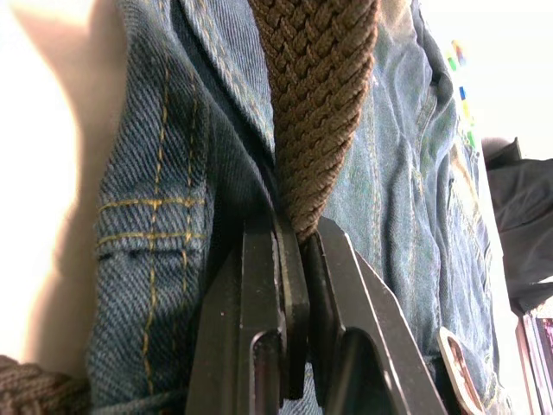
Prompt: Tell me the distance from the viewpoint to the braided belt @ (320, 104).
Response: The camera is 63 millimetres from the braided belt @ (320, 104).

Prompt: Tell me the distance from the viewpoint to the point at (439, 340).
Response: The camera is 185 millimetres from the point at (439, 340).

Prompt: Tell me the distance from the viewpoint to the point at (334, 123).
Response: The camera is 64 millimetres from the point at (334, 123).

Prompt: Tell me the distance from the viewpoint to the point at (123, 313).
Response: The camera is 65 millimetres from the point at (123, 313).

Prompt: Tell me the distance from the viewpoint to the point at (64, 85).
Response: The camera is 74 millimetres from the point at (64, 85).

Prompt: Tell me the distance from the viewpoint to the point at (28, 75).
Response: The camera is 70 millimetres from the point at (28, 75).

